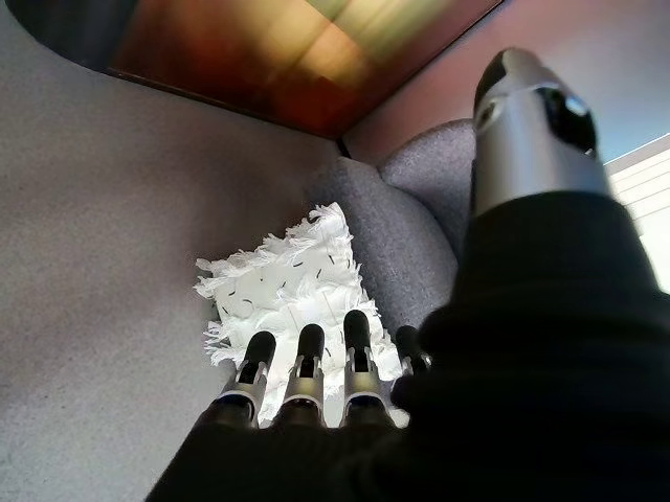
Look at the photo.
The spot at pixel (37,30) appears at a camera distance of 751 millimeters.
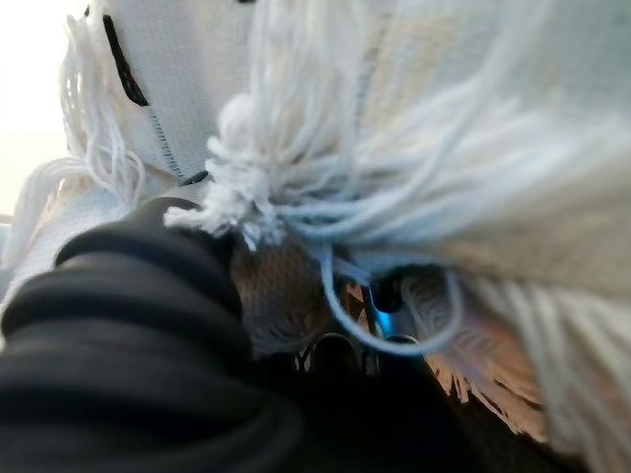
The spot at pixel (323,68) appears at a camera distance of 72 millimeters.
